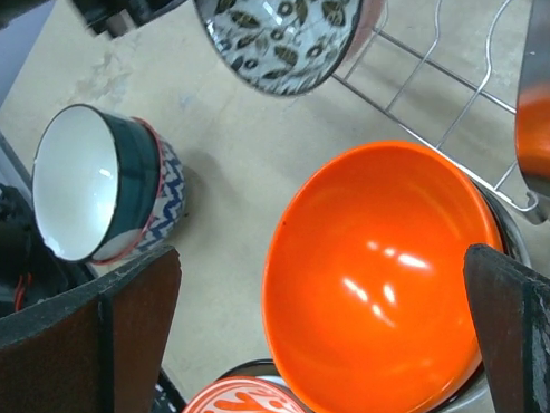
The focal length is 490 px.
[INFO] distance from camera to the orange bowl at (380, 274) (millimetres): 219
[INFO] point (308, 138) to the orange bowl at (380, 274) straight line (millimetres): 157
[INFO] point (131, 153) camera distance (millimetres): 341
[INFO] camera-nearest of point (66, 381) and point (354, 240): point (66, 381)
[INFO] point (153, 285) depth (from camera) (millimetres): 130
[INFO] Euclidean point (131, 153)–point (354, 240) (millimetres): 182
[INFO] distance camera to point (221, 344) (millimetres): 361
[INFO] point (308, 138) camera range (millimetres): 352
